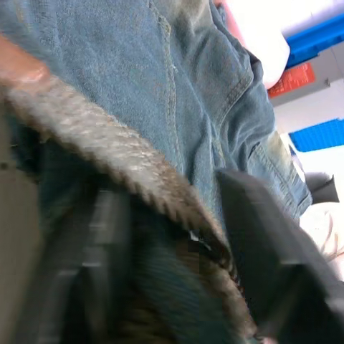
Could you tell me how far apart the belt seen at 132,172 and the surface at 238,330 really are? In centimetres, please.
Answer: ~5 centimetres.
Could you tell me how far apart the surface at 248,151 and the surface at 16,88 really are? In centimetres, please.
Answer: ~26 centimetres.
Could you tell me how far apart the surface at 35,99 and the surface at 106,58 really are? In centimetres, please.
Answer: ~10 centimetres.
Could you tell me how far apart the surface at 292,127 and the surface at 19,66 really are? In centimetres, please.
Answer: ~63 centimetres.
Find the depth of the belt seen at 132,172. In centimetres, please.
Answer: ~7 centimetres.
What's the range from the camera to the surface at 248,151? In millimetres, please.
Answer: ~295 millimetres.
